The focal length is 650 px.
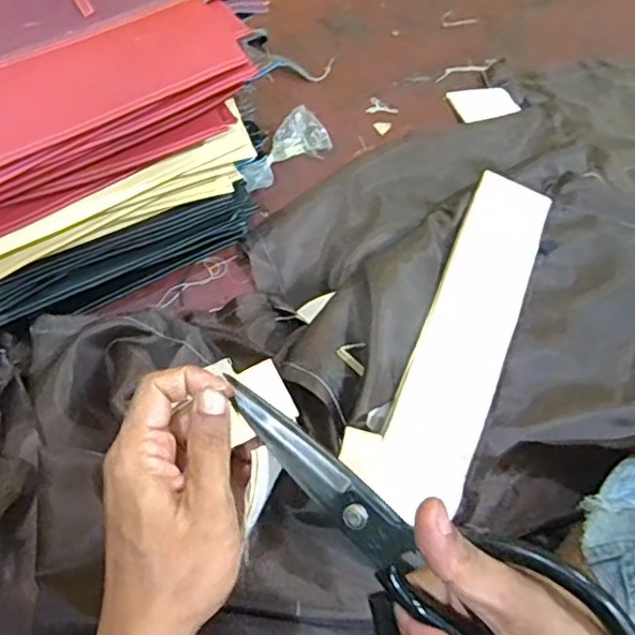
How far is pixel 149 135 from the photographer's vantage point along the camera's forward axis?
0.611 m

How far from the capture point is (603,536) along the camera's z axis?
0.472 meters

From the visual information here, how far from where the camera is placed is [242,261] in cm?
77.0

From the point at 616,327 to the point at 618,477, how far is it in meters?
0.231

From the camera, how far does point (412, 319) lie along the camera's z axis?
65.2cm

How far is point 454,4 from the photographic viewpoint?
1159 millimetres

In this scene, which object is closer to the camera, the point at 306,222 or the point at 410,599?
the point at 410,599

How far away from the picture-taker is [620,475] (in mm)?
499

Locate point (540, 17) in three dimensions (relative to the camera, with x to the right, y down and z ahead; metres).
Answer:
(0.364, -0.507, 1.183)

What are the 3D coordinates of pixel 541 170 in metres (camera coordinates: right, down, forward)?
(0.244, -0.166, 0.787)

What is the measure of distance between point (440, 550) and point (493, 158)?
2.288 ft

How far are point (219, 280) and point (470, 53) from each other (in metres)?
0.599

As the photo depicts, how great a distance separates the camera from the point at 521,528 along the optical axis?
1.840 ft

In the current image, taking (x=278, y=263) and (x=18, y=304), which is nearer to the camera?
(x=18, y=304)

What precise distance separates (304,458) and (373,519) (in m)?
0.042

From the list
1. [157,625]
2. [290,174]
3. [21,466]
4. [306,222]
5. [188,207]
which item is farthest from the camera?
[290,174]

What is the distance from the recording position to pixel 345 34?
3.560ft

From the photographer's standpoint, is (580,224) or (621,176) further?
(621,176)

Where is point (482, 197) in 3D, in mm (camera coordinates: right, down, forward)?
(175, -132, 761)

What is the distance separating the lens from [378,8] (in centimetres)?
115.0

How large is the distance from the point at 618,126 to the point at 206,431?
88.8cm

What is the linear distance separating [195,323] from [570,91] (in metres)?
0.692

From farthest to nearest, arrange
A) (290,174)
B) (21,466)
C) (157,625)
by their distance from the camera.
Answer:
(290,174) > (21,466) > (157,625)
